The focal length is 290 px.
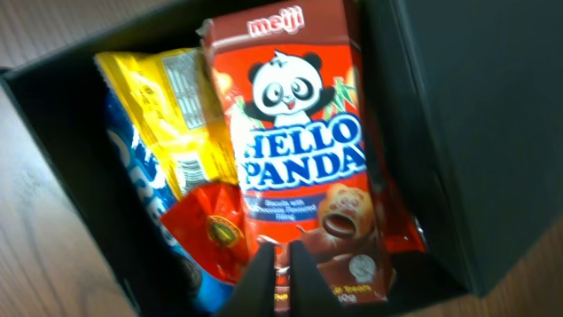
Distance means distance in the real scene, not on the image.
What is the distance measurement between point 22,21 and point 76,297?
0.223m

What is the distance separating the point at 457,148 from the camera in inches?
5.57

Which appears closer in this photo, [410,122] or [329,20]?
[329,20]

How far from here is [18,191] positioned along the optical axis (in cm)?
22.6

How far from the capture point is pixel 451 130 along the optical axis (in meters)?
0.140

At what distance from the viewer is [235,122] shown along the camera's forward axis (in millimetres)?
133

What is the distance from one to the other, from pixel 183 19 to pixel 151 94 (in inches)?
1.72

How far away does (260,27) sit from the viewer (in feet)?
0.411

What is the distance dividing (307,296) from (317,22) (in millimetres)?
110

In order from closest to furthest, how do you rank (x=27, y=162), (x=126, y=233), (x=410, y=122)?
(x=410, y=122) < (x=126, y=233) < (x=27, y=162)

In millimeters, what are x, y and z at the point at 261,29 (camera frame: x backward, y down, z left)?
(-126, -56, 9)

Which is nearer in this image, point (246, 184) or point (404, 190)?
point (246, 184)

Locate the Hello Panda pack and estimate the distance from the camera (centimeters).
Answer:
(299, 151), 13.4 centimeters

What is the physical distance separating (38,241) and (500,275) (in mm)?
331

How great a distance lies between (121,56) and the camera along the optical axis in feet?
0.495

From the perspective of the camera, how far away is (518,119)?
165 millimetres

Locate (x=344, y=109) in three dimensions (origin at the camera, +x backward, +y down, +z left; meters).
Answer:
(-0.131, -0.022, -0.029)

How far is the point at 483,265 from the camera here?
0.149 metres
